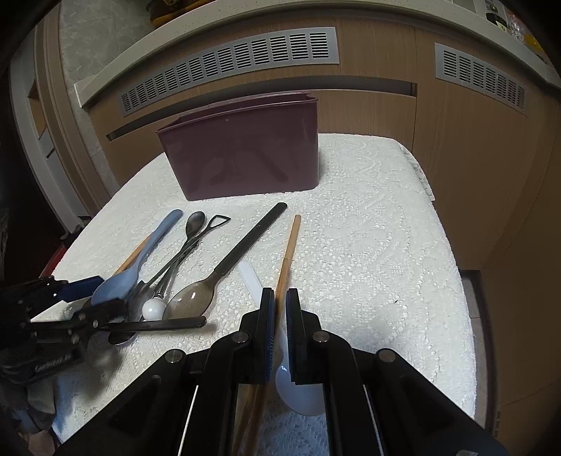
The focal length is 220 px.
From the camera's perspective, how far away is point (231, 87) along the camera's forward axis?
1.215ft

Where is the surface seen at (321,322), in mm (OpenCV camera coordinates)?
(28, 57, 136)

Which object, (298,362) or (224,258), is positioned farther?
(224,258)

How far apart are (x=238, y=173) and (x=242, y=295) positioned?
0.469 feet

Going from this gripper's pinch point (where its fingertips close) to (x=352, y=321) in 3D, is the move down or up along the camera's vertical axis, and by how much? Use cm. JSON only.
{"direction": "down", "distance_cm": 2.0}

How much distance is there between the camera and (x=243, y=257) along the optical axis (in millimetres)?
188

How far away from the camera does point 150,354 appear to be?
12.8 centimetres

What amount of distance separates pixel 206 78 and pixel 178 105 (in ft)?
0.36

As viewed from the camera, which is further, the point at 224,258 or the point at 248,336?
the point at 224,258

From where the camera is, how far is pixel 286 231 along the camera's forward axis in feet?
0.67

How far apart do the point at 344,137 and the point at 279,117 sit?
232mm

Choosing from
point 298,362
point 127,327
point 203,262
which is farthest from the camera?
point 203,262

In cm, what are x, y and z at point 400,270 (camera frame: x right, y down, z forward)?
(9.8, 2.6, 15.4)

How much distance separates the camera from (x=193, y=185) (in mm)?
254

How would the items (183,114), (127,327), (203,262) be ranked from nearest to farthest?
(127,327), (203,262), (183,114)

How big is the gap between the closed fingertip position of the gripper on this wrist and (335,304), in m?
0.04

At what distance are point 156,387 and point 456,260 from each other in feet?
2.62

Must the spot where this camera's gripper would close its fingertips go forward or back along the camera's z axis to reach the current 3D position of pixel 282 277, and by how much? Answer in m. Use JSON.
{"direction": "forward", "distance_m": 0.035}

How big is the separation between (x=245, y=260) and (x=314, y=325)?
106mm

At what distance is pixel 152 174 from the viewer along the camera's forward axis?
38.2 cm

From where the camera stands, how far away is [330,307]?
143 mm

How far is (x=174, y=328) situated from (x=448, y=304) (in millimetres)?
204

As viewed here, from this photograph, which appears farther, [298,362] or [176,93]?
[176,93]

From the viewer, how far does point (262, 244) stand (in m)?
0.20

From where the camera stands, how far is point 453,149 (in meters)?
0.33

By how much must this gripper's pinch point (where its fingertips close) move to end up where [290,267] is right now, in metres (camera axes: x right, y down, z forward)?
(0.008, -0.013, 0.044)

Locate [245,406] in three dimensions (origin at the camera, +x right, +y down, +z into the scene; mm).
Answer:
(-20, 102, 100)
